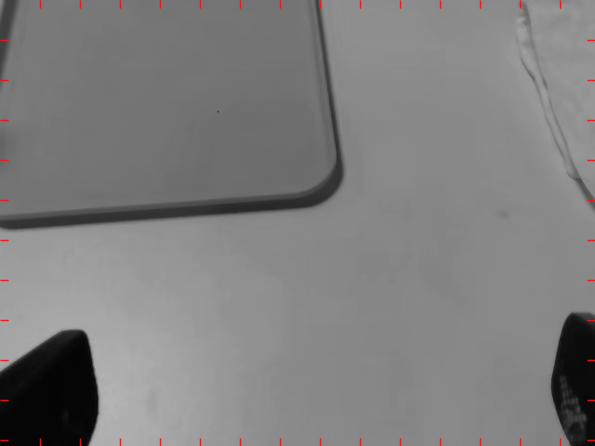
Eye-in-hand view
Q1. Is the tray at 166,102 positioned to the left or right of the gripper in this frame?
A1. left

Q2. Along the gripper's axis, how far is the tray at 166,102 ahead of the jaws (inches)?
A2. about 13.1 inches

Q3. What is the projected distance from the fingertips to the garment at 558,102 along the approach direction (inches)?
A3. about 12.8 inches

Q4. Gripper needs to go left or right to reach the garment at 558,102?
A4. right

